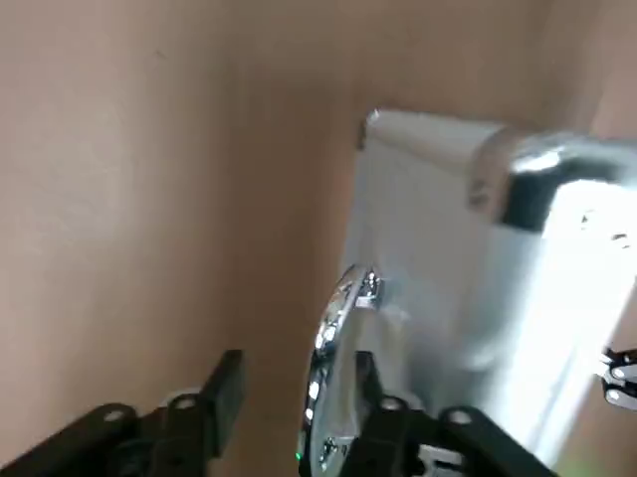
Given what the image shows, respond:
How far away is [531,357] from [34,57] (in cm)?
39.4

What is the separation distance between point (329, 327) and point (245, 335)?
0.248m

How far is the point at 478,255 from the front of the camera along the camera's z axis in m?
0.161

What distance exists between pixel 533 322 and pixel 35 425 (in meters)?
0.511

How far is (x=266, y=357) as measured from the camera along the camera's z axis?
42.9 centimetres

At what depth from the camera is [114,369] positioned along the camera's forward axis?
1.344 ft

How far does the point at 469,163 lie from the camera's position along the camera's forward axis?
0.176 m

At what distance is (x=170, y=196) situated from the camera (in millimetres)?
355

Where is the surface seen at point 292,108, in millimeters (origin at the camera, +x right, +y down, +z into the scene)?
(-25, -120, 342)

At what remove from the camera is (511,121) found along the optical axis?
372mm

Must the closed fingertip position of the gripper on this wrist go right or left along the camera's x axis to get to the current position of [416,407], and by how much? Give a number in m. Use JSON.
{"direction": "right", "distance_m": 0.043}

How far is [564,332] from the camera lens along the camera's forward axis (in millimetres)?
148

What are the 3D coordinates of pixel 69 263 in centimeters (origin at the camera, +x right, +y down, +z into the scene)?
(-23.9, 1.9, 36.4)

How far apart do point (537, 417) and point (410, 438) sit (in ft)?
0.258

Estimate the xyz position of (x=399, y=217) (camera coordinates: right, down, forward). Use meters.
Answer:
(0.046, -0.016, 0.226)

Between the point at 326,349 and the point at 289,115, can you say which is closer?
the point at 326,349

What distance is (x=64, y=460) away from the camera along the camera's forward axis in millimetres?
85

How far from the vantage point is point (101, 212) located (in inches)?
13.84

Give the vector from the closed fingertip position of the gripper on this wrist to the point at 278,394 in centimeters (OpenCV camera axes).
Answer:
(-4.1, 12.5, 29.3)

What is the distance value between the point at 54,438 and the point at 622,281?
20.0cm

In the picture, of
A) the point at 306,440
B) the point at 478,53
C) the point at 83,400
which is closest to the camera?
the point at 306,440

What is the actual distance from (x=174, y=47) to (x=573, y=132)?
383mm

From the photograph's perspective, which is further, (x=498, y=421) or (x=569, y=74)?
(x=569, y=74)

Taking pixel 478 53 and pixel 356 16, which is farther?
pixel 478 53

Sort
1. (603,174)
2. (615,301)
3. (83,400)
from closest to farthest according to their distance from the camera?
(603,174)
(615,301)
(83,400)

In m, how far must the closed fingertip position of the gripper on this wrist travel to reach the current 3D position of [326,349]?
0.036

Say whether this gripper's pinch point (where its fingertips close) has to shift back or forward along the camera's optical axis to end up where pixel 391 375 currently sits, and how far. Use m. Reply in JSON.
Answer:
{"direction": "forward", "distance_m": 0.019}
